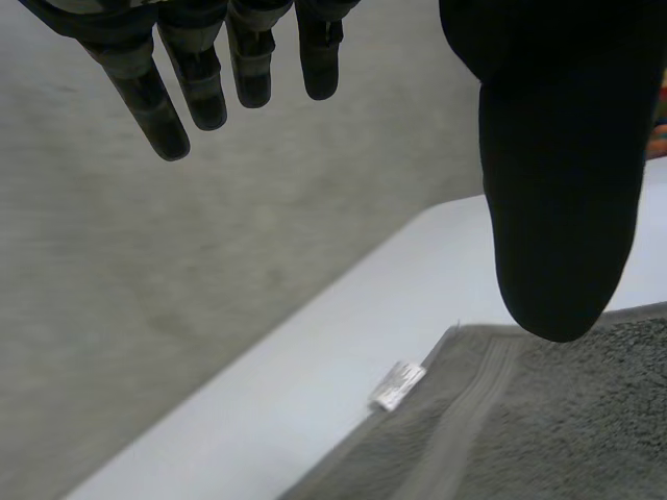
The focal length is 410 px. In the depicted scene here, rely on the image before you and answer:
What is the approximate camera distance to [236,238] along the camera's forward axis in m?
0.640

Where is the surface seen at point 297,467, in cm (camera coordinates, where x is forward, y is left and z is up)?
(38.3, 3.5, -20.2)

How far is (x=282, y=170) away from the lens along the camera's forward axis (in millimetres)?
705

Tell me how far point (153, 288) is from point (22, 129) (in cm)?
24.1

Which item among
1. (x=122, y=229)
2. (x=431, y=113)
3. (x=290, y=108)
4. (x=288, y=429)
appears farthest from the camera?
(x=431, y=113)

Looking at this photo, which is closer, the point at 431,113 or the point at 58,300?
the point at 58,300

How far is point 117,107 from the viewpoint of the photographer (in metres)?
0.544

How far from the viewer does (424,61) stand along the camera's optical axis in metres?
0.986

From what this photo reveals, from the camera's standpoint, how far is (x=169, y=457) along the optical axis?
1.536 ft

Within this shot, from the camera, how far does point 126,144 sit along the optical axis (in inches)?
21.57

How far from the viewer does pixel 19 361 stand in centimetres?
45.8

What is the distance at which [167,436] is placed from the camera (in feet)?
1.665

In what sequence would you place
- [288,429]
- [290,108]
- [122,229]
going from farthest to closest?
[290,108]
[122,229]
[288,429]

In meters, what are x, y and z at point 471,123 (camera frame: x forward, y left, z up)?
(1.106, -0.372, 0.353)

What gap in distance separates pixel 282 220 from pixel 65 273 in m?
0.325

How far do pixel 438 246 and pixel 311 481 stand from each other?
484 mm

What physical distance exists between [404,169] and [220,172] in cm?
44.0

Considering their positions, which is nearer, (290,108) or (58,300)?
(58,300)

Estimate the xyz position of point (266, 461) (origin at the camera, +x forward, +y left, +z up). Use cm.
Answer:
(40.4, 6.8, -20.7)

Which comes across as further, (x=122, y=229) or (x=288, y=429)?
(x=122, y=229)

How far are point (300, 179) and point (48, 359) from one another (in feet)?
1.484

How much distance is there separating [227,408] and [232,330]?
0.448 ft

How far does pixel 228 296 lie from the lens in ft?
2.052
